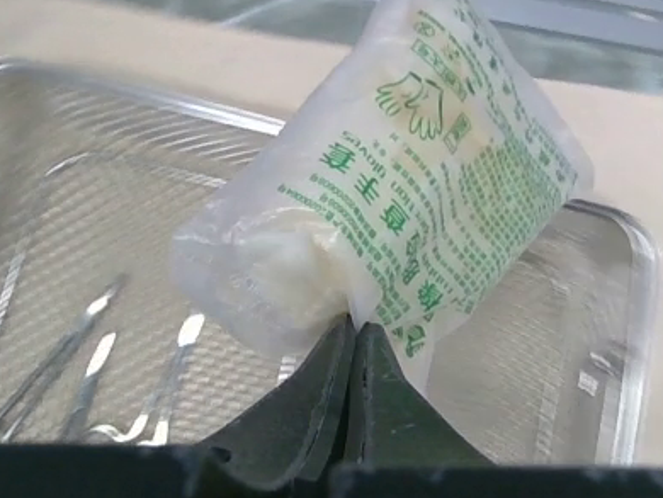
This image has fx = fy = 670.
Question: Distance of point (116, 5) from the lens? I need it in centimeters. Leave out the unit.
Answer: 40.6

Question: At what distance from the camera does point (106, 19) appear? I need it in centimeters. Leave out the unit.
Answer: 40.2

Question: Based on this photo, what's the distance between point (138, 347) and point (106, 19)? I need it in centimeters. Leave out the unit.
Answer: 19.3

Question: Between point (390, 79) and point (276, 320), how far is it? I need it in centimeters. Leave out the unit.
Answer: 5.8

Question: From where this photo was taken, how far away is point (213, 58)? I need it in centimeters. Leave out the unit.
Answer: 40.1

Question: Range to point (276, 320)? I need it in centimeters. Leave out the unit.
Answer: 14.4

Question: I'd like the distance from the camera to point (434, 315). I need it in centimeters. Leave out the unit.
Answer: 15.9

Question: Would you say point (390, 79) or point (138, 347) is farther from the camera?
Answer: point (138, 347)

